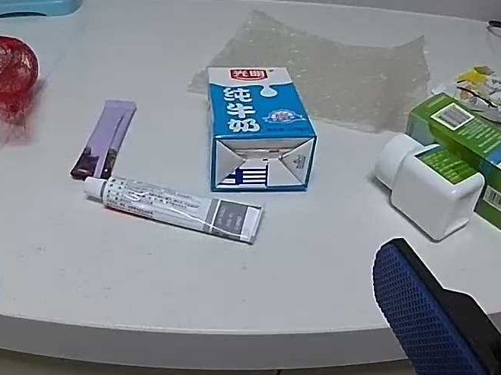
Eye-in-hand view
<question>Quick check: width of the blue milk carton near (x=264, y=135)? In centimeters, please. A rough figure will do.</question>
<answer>About 6cm</answer>
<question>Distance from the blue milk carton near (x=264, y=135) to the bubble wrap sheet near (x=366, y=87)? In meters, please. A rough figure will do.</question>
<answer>About 0.19m</answer>
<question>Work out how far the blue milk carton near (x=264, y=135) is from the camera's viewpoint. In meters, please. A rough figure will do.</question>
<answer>About 0.28m</answer>
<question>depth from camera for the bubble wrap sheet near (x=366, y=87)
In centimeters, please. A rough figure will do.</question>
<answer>About 42cm</answer>
